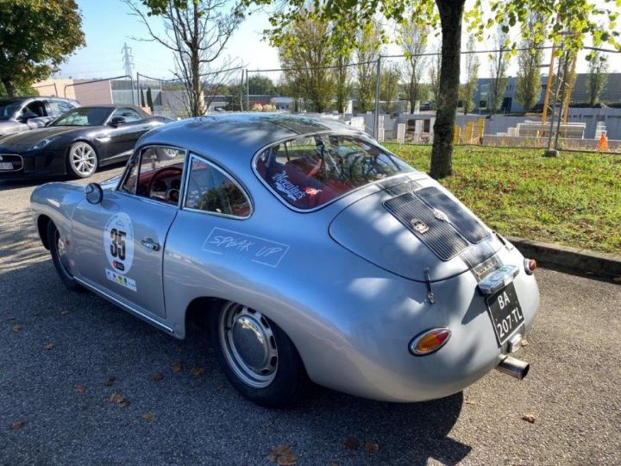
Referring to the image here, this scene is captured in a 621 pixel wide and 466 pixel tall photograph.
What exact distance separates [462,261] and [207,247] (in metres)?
1.44

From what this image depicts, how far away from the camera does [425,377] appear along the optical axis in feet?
6.97

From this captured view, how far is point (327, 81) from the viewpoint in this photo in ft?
93.8

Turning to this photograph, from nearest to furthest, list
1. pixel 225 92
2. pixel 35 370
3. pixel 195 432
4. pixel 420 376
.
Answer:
1. pixel 420 376
2. pixel 195 432
3. pixel 35 370
4. pixel 225 92

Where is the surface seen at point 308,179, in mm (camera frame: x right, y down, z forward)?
(-13, -326, 2805)

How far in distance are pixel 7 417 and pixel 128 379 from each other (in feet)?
2.19

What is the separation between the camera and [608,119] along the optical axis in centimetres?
2452

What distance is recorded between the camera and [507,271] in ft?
8.55

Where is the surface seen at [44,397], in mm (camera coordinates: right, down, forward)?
(-1640, 1012, 2859)

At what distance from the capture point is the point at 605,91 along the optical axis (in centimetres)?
4775

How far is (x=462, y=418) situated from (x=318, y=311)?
1.12 m

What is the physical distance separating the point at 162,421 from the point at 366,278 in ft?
4.72

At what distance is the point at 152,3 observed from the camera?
6871 mm

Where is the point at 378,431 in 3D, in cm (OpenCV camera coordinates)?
(37, 107, 251)

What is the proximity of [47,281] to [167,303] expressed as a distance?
2364 mm

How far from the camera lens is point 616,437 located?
2414 millimetres

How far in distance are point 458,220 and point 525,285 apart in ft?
1.78

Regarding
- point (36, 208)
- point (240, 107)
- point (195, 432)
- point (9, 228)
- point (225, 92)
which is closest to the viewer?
point (195, 432)

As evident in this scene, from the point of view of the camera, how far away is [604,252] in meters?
4.59

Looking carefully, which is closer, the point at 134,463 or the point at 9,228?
the point at 134,463

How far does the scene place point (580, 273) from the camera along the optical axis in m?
4.51

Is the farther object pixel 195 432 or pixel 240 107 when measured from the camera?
pixel 240 107

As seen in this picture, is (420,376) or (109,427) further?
(109,427)
